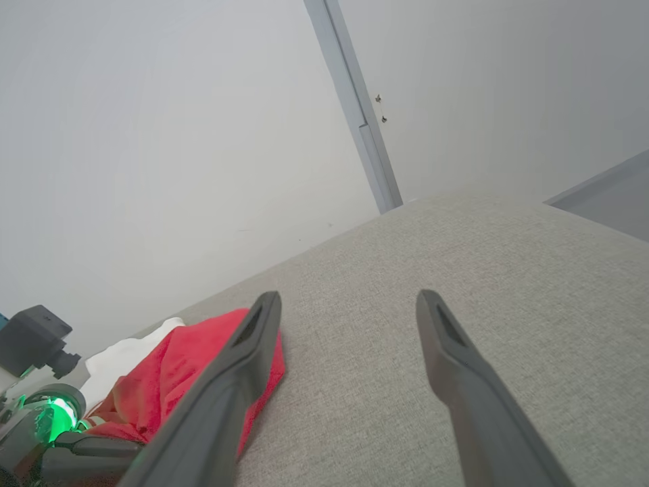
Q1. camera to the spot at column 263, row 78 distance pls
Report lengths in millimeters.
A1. 512 millimeters

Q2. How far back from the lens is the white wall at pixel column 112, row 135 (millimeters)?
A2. 489 millimeters

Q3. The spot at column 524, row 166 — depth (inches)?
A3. 28.0 inches

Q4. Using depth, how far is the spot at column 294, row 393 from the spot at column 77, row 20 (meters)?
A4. 0.537 meters

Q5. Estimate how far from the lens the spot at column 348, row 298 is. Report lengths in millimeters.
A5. 322 millimeters

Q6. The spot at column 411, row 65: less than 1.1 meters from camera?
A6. yep

